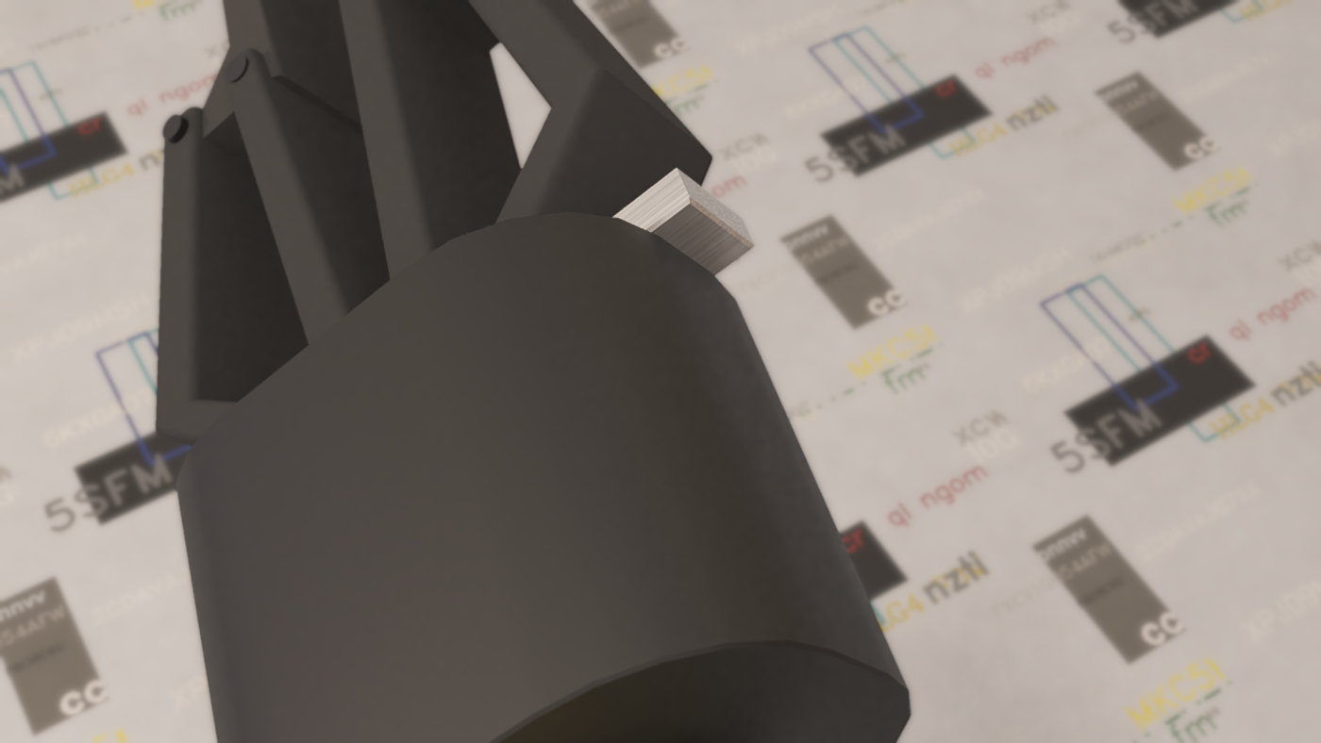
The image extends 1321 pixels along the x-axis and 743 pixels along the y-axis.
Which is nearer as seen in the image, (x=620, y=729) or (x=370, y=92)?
(x=620, y=729)

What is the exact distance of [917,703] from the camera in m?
1.124

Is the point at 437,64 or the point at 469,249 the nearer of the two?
the point at 469,249

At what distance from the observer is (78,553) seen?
1179 millimetres

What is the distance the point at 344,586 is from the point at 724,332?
5.5 cm

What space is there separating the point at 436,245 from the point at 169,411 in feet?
0.167

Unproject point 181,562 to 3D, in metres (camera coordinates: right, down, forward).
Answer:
(-0.344, 0.137, 1.176)

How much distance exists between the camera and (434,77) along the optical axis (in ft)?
0.792

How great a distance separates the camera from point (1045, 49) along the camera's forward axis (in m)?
1.490

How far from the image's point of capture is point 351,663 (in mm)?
175

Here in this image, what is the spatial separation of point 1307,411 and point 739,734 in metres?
1.197

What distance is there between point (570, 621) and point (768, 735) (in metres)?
0.032

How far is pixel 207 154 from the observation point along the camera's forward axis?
25.7 centimetres

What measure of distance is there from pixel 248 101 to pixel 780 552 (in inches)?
4.82

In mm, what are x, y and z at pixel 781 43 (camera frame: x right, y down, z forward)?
(110, -298, 1488)

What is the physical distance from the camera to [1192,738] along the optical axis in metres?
1.113

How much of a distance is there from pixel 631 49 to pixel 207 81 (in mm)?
378

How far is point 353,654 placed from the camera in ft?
0.574

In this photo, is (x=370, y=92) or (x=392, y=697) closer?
(x=392, y=697)

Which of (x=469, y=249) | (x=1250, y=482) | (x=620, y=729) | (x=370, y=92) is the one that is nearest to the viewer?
(x=620, y=729)

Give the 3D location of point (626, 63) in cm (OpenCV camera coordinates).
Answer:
(-0.5, -4.5, 23.7)

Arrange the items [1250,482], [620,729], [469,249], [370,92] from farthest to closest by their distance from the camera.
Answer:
1. [1250,482]
2. [370,92]
3. [469,249]
4. [620,729]

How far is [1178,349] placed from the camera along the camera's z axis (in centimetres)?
129.9
